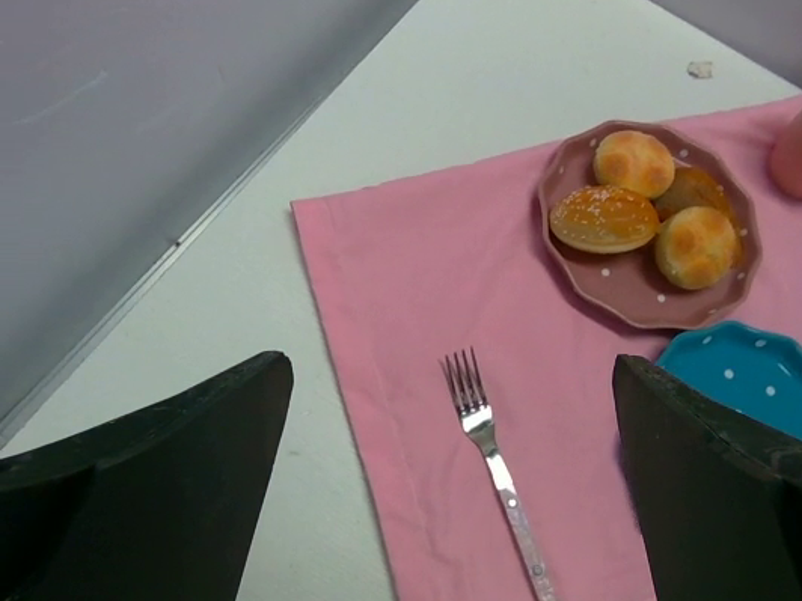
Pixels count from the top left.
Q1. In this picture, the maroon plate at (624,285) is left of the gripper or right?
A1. Should be right.

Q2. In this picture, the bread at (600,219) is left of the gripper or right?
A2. Should be right.

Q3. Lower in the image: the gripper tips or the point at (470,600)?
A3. In the image, the point at (470,600) appears lower than the gripper tips.

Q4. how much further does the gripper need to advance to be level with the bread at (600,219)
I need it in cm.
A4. Around 25.1 cm forward.

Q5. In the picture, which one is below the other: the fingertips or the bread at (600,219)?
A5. In the picture, the fingertips are below the bread at (600,219).

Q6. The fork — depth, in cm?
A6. About 43.4 cm from the camera.

